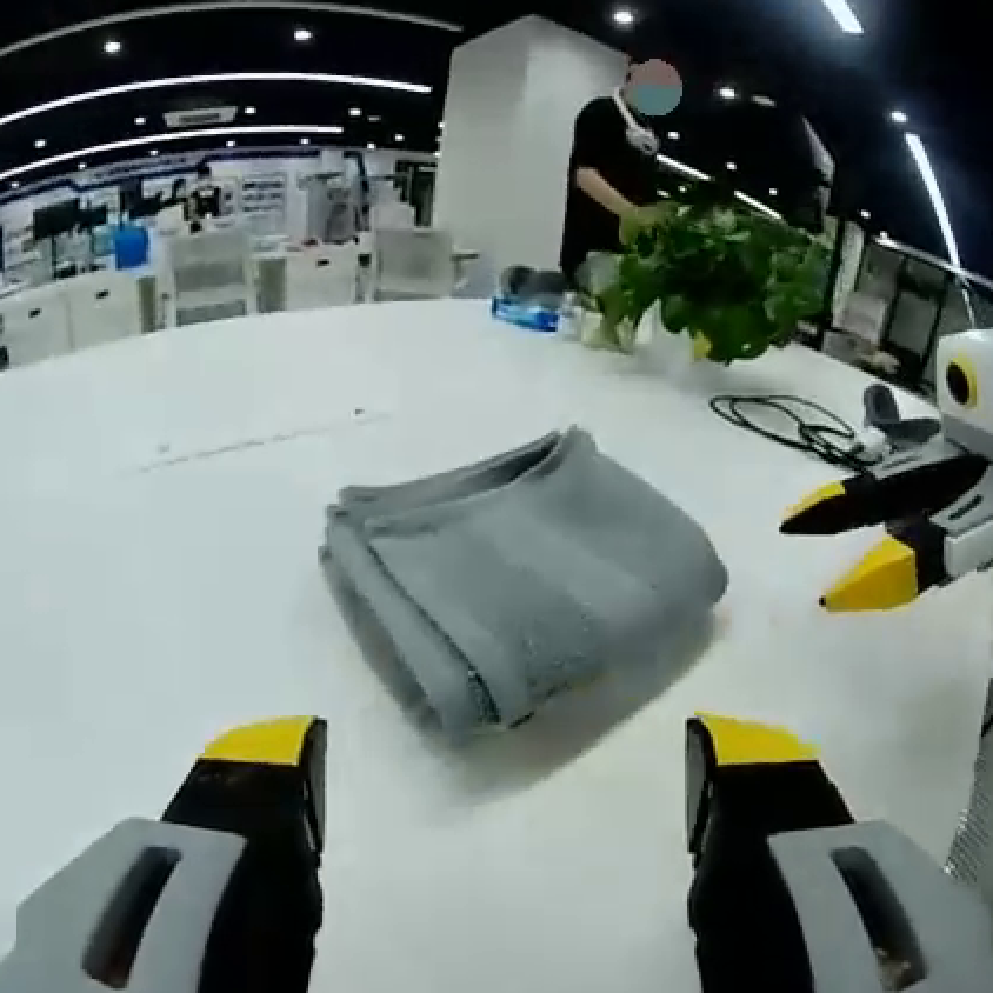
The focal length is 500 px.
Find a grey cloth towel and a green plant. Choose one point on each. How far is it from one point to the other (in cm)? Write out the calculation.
Grey cloth towel: pixel (504, 577), depth ≈ 23.7 cm
Green plant: pixel (735, 276), depth ≈ 63.1 cm
Gap in the image plane ≈ 47.6 cm
Depth gap = 63.1 − 23.7 = 39.4 cm
Total distance = √(gap in the image plane² + depth gap²) = √(47.6² + 39.4²) = 61.8 cm
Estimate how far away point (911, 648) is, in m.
0.280
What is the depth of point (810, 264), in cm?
63.7
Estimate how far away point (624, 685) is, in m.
0.242
